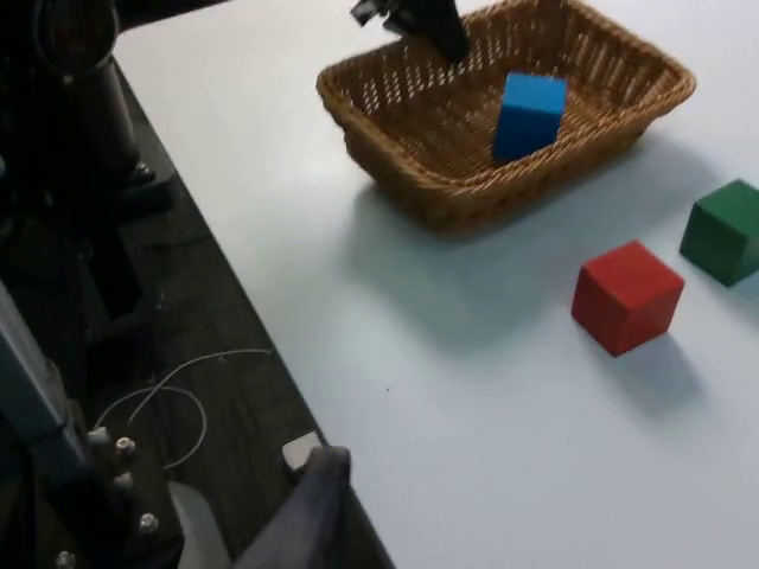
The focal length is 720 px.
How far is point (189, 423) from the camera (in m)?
1.364
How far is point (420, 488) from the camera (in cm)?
43.5
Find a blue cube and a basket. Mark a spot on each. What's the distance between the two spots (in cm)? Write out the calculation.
Blue cube: pixel (534, 101), depth ≈ 60.6 cm
Basket: pixel (418, 115), depth ≈ 69.1 cm
Difference in the image plane ≈ 9.3 cm
Depth difference = 69.1 − 60.6 = 8.5 cm
Straight-line distance = √(difference in the image plane² + depth difference²) = √(9.3² + 8.5²) = 12.6 cm
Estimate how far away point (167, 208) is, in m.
0.500
